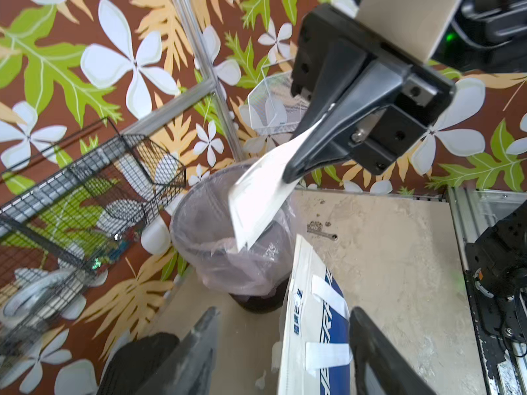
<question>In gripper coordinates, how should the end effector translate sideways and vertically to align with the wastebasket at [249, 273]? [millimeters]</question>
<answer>The gripper should go 58 millimeters left and 190 millimeters down.</answer>
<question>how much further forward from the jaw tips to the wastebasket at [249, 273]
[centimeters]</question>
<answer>The wastebasket at [249, 273]: 21.5 centimeters.</answer>
